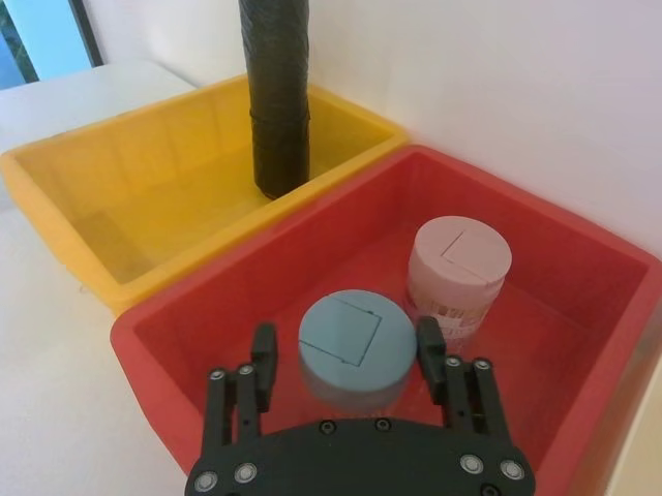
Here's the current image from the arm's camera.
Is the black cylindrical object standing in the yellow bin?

Yes, the black cylindrical object is in the yellow bin.

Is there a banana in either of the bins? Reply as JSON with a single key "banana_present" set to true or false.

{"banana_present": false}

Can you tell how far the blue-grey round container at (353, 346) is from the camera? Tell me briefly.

Around 6 inches.

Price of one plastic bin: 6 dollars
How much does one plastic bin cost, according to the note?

One plastic bin costs 6 dollars.

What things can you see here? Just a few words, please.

Two plastic bins, two round-lidded containers, a black cylindrical object, a black gripper

